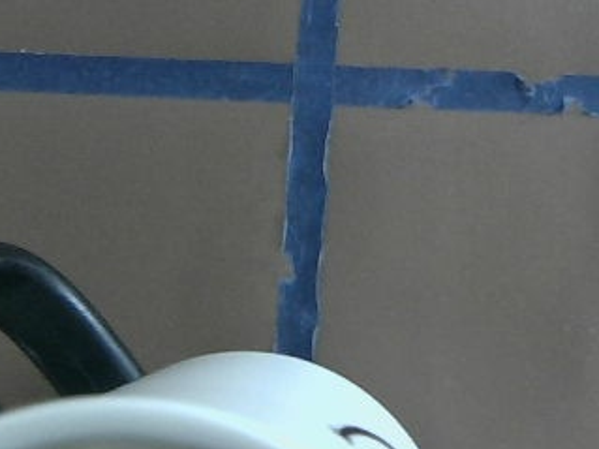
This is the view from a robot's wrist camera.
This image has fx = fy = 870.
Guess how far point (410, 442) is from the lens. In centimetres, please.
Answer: That's 19.4 cm.
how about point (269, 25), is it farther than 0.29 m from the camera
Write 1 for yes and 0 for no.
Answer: 0
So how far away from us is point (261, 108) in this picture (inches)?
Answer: The depth is 8.1 in.
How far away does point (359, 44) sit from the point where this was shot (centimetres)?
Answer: Around 20.4 cm.
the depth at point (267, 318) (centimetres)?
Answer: Close to 20.3 cm.
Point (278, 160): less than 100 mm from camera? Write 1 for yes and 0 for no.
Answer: 0
